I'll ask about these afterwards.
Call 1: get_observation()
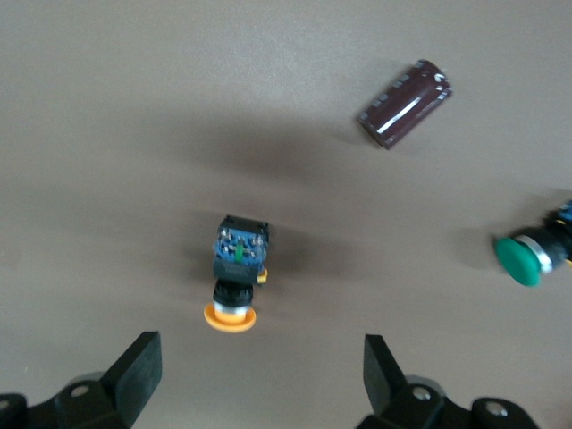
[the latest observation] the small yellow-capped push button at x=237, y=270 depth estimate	24 cm.
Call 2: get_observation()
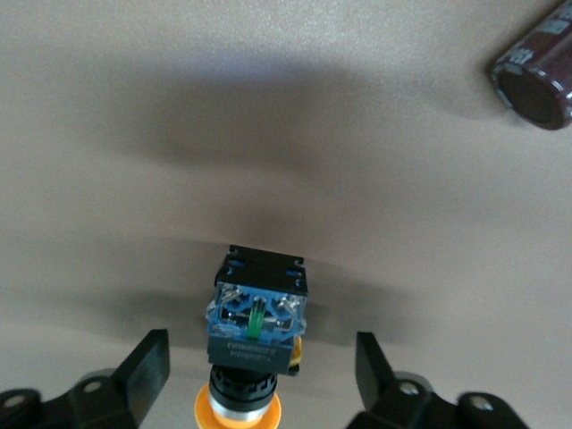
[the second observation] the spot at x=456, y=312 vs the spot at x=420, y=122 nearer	The spot at x=420, y=122.
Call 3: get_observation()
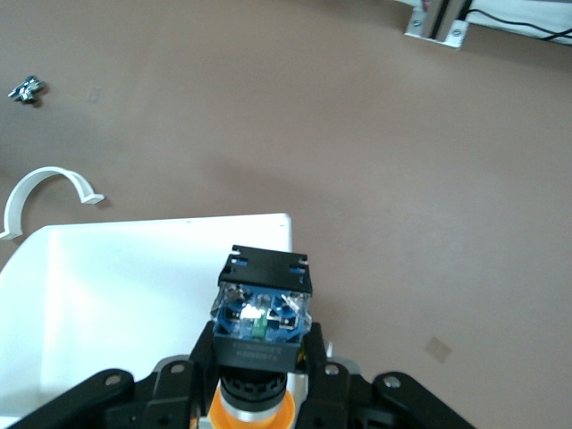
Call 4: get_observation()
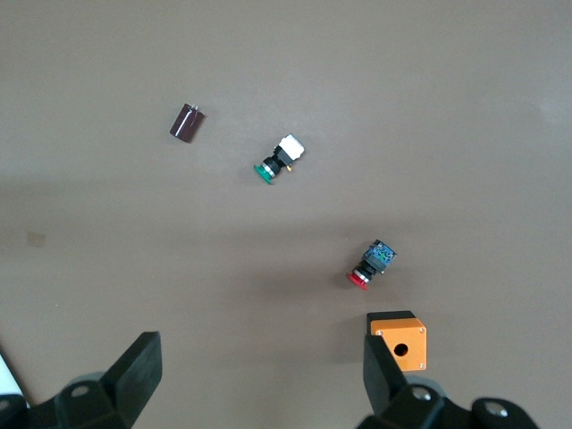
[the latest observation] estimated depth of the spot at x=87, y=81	53 cm.
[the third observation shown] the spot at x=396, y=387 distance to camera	10 cm.
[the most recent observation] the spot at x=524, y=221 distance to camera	56 cm.
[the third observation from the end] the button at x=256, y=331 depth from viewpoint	13 cm.
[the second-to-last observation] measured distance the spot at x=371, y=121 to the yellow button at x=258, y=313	45 cm.
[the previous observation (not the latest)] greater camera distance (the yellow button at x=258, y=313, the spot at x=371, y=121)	The spot at x=371, y=121.
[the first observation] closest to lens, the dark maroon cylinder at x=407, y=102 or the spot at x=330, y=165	The dark maroon cylinder at x=407, y=102.
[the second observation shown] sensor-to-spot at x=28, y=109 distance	12 cm.
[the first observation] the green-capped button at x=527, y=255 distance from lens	24 cm.
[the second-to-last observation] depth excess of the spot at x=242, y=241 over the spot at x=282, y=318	19 cm.
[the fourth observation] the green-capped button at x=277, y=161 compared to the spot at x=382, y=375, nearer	The spot at x=382, y=375.
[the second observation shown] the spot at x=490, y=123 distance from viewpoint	13 cm.
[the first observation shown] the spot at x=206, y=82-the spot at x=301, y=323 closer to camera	The spot at x=206, y=82.
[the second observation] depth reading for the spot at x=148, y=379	13 cm.
